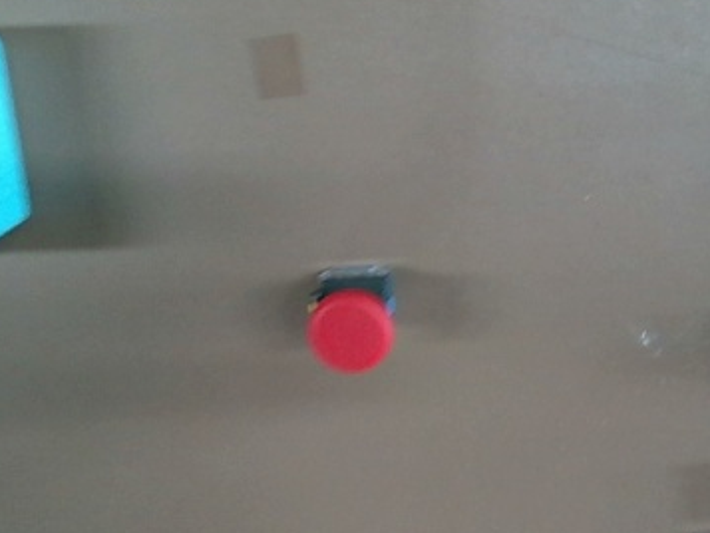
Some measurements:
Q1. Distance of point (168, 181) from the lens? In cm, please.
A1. 41.5 cm.

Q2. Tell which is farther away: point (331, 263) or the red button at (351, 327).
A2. Point (331, 263).

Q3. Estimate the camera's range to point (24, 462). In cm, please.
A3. 45.4 cm.

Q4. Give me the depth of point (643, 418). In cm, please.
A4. 43.1 cm.

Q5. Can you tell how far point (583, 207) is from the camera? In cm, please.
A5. 40.7 cm.

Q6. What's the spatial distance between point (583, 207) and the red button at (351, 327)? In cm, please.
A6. 14.8 cm.

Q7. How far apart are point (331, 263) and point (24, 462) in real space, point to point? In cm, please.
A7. 21.3 cm.

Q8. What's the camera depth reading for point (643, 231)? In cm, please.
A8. 40.8 cm.

